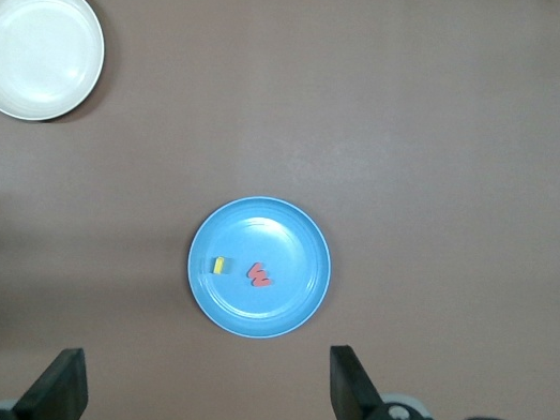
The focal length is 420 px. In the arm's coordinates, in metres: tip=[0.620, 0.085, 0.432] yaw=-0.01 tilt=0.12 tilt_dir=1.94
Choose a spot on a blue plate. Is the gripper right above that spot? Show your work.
Blue plate: at (259, 253)
Where the gripper would land: (240, 243)
Gap right in the picture ≈ 0.027 m
Gap up in the picture ≈ -0.015 m
Picture right, in the arm's axes = (cos(yaw), sin(yaw)) = (cos(-0.01), sin(-0.01)) = (1.000, -0.010)
Picture up, in the arm's axes = (-sin(yaw), cos(yaw)) = (0.010, 1.000)
Move = gap right · picture right + gap up · picture up = 0.027 · (1.000, -0.010) + (-0.015) · (0.010, 1.000) = (0.027, -0.015) m
Target = tip + move = (0.620, 0.085) + (0.027, -0.015) = (0.647, 0.070) m
Distance to move = √(0.027² + (-0.015)²) = 0.031 m
Lined up (within 0.02 m)? 0.031 ≥ 0.02, so no
